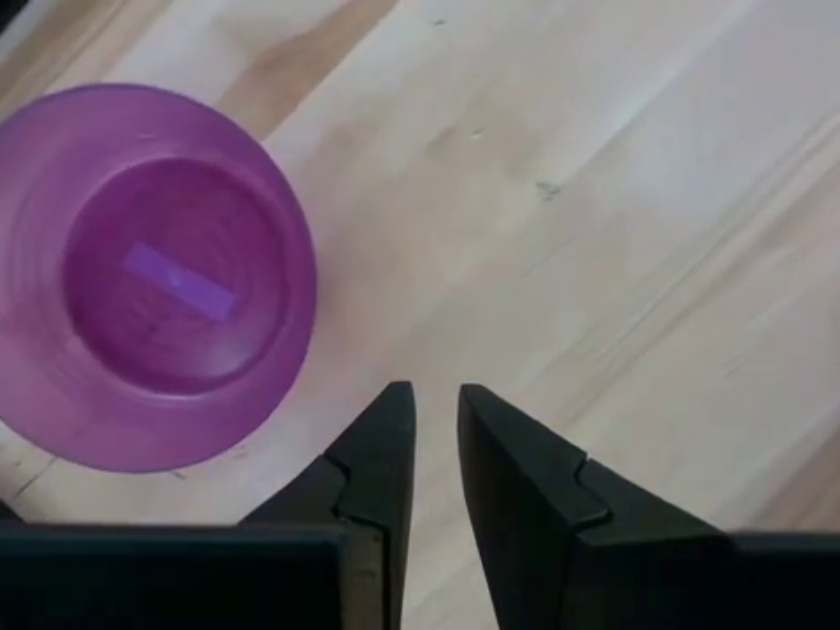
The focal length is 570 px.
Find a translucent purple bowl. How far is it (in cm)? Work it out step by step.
Location: (123, 277)
Endpoints: (125, 86), (125, 471)
Size in pixels = 471 - 86 = 385 px
Physical size ~ 15.3 cm
Distance = focal length * physical size / size in pixels = 570 * 15.3 / 385 = 22.7 cm
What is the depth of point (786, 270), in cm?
21.7
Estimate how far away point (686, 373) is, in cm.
22.2
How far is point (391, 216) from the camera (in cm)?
22.2
